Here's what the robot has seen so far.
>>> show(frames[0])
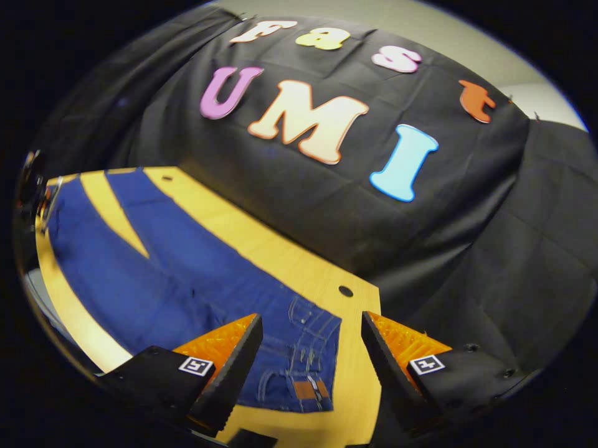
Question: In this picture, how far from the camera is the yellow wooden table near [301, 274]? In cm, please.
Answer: 58.5 cm

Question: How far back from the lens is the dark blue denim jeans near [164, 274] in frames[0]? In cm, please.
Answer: 32.7 cm

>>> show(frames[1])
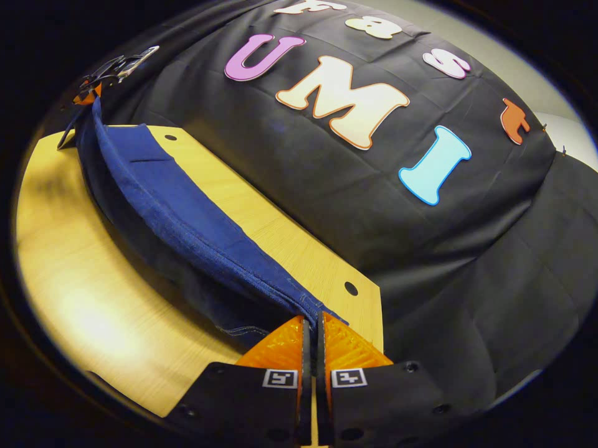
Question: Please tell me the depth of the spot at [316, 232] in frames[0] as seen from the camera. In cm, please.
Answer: 71.6 cm

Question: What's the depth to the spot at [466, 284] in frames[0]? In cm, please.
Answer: 56.3 cm

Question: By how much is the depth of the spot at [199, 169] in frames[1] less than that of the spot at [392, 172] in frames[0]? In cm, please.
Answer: 7.9 cm

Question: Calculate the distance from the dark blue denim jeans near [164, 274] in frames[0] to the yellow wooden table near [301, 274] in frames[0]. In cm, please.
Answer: 38.8 cm

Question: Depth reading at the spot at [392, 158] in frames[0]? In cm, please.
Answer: 57.2 cm

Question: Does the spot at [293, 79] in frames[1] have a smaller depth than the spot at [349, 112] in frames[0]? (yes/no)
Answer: Yes

